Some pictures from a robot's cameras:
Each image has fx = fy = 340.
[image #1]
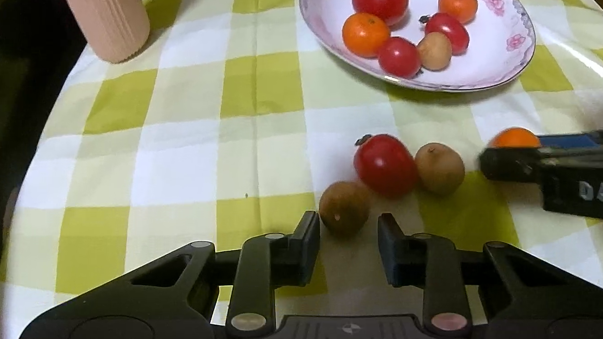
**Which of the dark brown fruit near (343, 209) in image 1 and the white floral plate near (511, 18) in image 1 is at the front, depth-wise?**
dark brown fruit

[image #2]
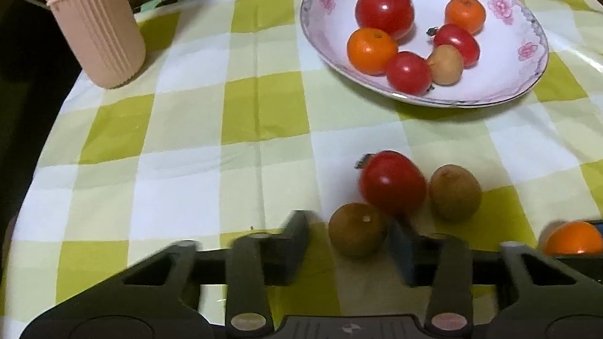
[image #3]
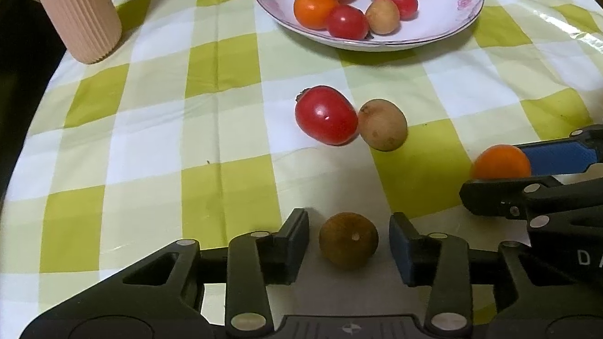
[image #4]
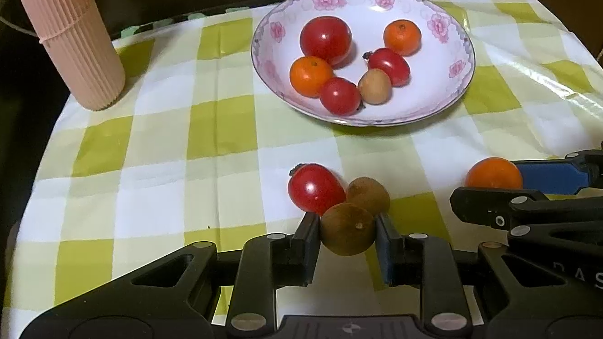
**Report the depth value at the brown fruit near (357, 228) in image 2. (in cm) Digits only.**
15.0

